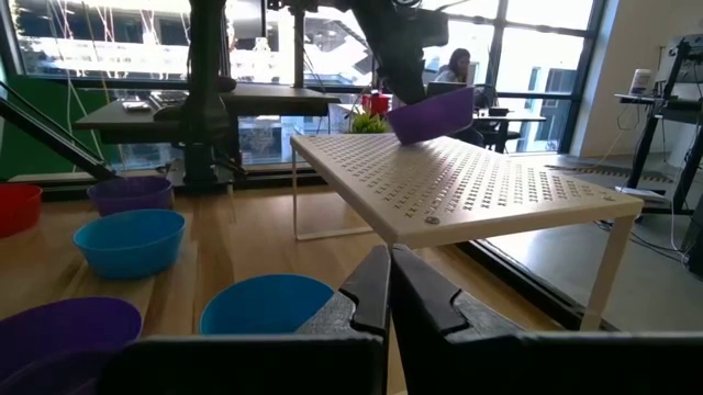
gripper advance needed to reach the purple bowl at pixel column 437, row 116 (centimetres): 36
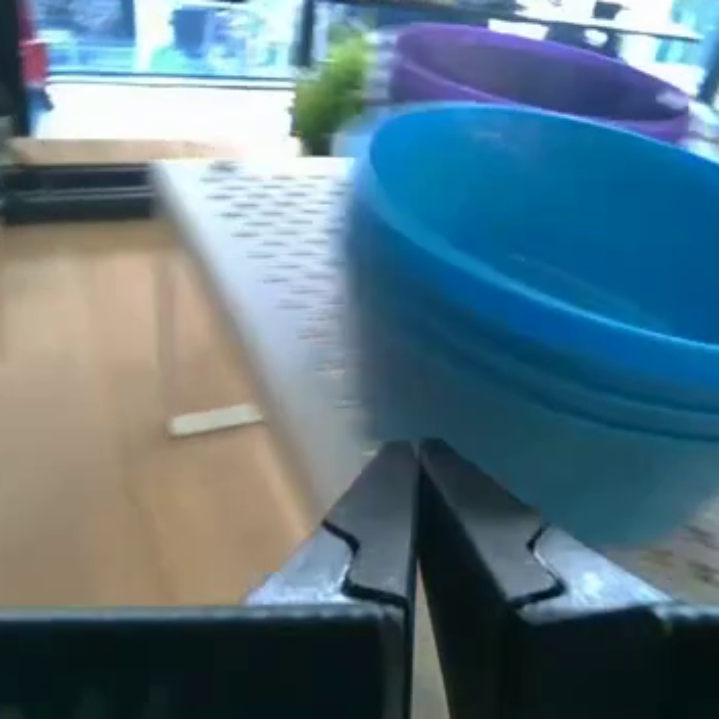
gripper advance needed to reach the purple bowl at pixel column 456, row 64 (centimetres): 21
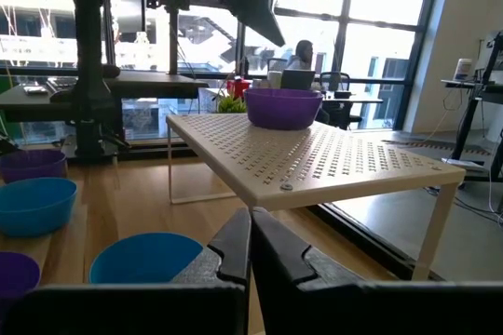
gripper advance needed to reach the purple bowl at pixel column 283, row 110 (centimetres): 31
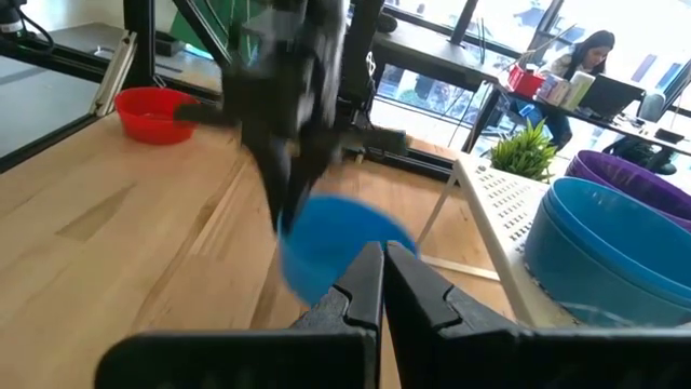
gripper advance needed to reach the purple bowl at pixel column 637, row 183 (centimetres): 24
